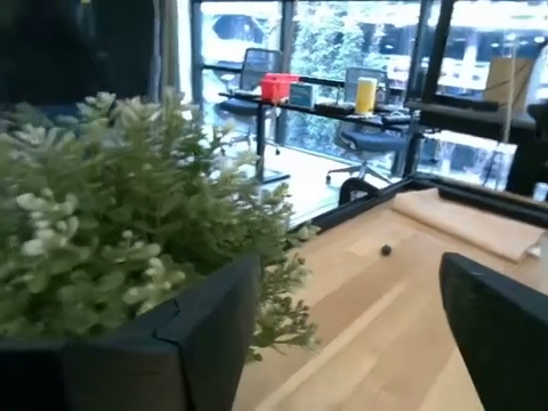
Say the depth of point [266, 59]. Tell me briefly. It's 4.42 m away.
Report the depth value at point [70, 39]. Tell me briefly. It's roughly 3.11 m from the lens.
Depth check: is point [268, 103] in front of point [344, 94] from the camera's point of view? Return a boolean. true
Checking: how far is point [395, 155] from my camera right now? Tell me briefly. 3.53 m, roughly.
How far away does point [200, 337] sit from the point where this was shot? Tell me briefly. That's 0.07 m.
